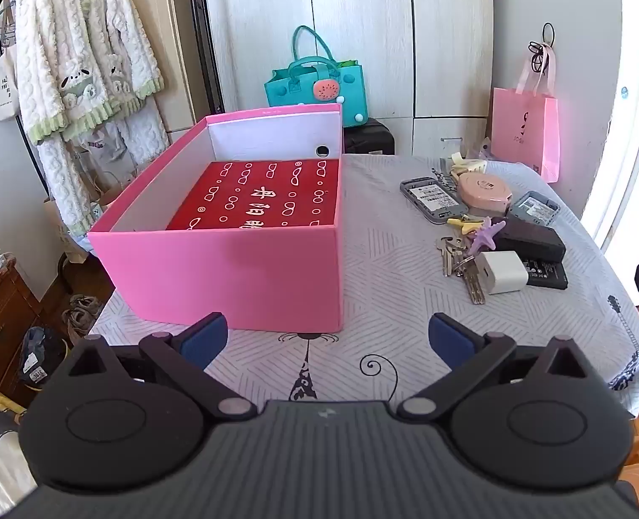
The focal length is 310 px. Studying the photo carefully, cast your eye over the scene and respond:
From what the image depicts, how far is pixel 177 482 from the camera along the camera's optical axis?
0.040 m

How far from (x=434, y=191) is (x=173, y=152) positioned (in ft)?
1.124

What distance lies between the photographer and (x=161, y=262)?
21.0cm

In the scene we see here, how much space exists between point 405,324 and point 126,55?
46.92 inches

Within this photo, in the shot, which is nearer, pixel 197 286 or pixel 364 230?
pixel 197 286

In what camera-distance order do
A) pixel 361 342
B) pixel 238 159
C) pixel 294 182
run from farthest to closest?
pixel 238 159 → pixel 294 182 → pixel 361 342

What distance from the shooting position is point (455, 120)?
3.610 ft

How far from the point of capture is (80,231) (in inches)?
31.70

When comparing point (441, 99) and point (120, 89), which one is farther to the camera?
point (441, 99)

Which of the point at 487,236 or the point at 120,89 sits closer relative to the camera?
the point at 487,236

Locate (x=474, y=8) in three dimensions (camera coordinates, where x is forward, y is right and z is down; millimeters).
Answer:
(772, 577, -926)

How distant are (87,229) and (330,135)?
2.920 feet

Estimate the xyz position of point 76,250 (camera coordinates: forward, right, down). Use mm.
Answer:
(1123, -1121, -27)

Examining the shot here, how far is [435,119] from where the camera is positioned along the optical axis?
1.097 meters

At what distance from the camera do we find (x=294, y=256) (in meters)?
0.196

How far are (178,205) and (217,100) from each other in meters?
0.907

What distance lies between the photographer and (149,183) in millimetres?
291

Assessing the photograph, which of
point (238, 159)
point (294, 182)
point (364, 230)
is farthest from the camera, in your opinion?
point (238, 159)

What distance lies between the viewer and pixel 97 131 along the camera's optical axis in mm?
1009

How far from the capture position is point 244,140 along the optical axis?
42.9cm

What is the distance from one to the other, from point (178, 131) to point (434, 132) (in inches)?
41.88

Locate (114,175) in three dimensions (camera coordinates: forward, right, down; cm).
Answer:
(125.5, -100.6, -39.8)

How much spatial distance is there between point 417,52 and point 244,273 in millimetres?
1107
